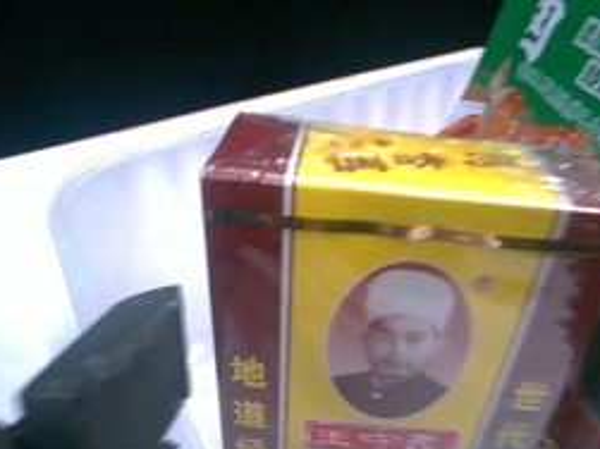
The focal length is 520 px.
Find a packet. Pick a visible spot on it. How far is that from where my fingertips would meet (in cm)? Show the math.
Where the fingertips would meet: at (379, 316), depth ≈ 11.2 cm
Packet: at (419, 254), depth ≈ 7.3 cm
Forward = object depth - fingertip depth = 7.3 - 11.2 = -3.9 cm
Right of the fingertips ≈ 0.3 cm
Down from the fingertips ≈ -1.1 cm
Straight-line distance = √(forward² + right² + down²) = √((-3.9)² + 0.3² + (-1.1)²) = 4.1 cm
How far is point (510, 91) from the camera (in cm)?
16.3
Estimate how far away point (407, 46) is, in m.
1.360
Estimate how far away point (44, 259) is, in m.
0.257
